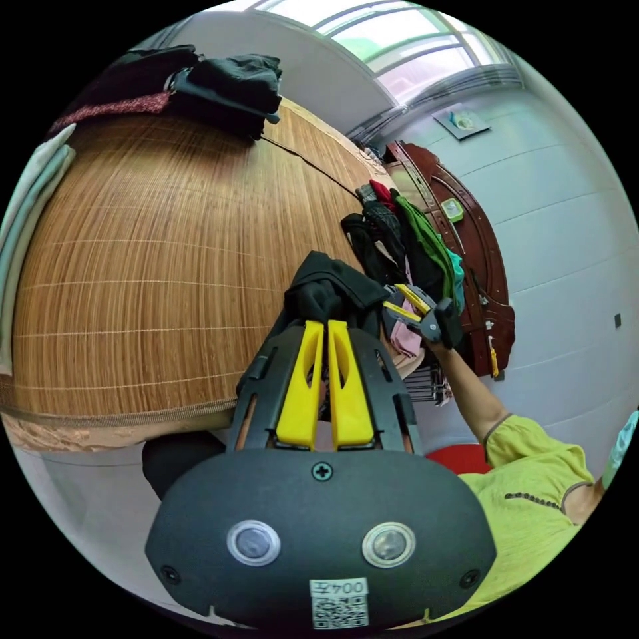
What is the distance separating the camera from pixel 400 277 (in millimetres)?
799

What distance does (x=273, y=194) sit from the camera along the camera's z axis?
0.44m

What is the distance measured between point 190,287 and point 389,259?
2.541 ft

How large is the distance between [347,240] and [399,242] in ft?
1.00

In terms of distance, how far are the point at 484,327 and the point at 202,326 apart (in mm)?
1676

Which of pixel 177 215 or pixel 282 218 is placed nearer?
pixel 177 215

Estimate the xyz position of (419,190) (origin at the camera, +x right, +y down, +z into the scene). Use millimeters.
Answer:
(920, -1264, 1351)

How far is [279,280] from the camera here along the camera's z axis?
1.271 feet

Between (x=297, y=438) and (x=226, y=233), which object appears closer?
(x=297, y=438)

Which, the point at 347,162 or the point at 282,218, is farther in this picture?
the point at 347,162

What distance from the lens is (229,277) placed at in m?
0.31

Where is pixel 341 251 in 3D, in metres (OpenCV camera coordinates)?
(0.066, -0.241, 0.588)

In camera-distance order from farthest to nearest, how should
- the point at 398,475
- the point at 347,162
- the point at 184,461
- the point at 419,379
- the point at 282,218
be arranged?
the point at 419,379 > the point at 347,162 > the point at 282,218 > the point at 184,461 > the point at 398,475

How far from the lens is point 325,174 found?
674mm

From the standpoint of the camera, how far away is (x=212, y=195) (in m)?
0.31

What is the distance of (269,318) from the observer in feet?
1.15

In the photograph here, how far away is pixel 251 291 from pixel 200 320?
4.48 inches

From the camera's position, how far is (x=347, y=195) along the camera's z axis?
761 mm

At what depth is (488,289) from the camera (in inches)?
45.22

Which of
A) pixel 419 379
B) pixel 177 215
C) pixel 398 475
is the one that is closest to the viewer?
pixel 398 475

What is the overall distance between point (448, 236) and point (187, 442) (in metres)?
1.87

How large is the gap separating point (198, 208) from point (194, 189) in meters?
0.06

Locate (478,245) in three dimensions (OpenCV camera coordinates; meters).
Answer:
(1.348, -0.683, 1.175)
